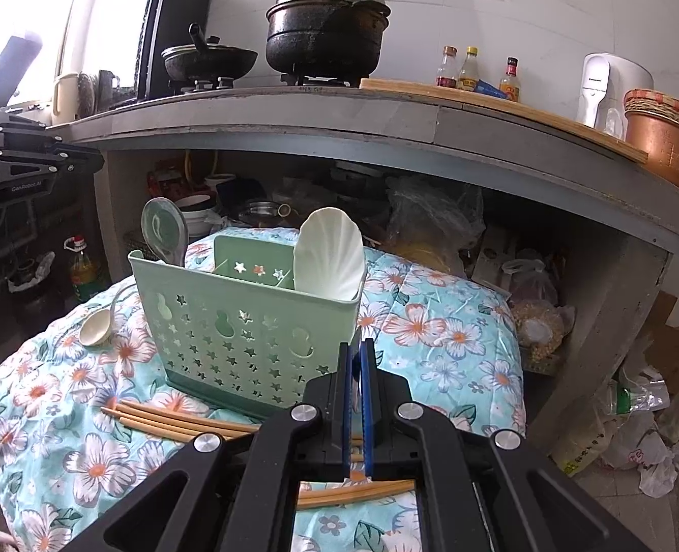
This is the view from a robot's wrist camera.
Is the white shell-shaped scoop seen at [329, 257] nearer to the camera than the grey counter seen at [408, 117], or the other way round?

the white shell-shaped scoop

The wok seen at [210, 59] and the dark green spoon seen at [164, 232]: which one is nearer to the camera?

the dark green spoon

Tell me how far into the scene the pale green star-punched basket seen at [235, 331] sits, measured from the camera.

21.2 cm

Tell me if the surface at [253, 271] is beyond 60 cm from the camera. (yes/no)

no

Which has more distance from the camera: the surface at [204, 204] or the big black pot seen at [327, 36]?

the surface at [204, 204]

